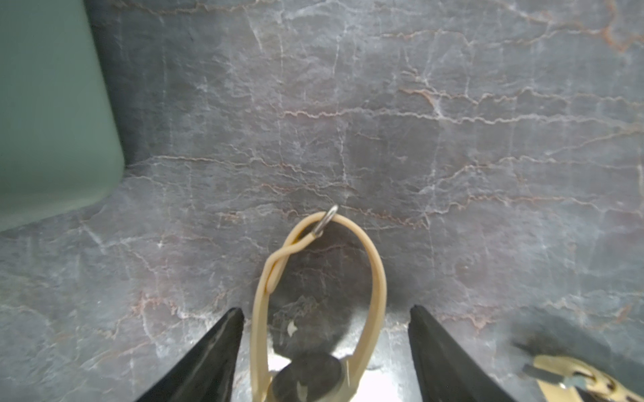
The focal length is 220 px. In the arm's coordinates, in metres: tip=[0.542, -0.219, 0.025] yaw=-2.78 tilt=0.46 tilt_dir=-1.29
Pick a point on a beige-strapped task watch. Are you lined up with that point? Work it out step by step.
Beige-strapped task watch: pixel (381, 289)
Going straight down, the gripper lands at: (324, 310)
Error right in the image ≈ 0.025 m
Error up in the image ≈ 0.011 m
Image right, in the arm's axes = (cos(yaw), sin(yaw)) = (cos(-2.78), sin(-2.78)) = (-0.935, -0.354)
Image up, in the arm's axes = (-sin(yaw), cos(yaw)) = (0.354, -0.935)
Move = error right × image right + error up × image up = 0.025 × (-0.935, -0.354) + 0.011 × (0.354, -0.935) = (-0.019, -0.019) m
Goal = tip + move = (0.542, -0.219) + (-0.019, -0.019) = (0.523, -0.238) m
Length of the move = √((-0.019)² + (-0.019)²) = 0.027 m
Lined up (within 0.02 m)? 0.027 ≥ 0.02, so no
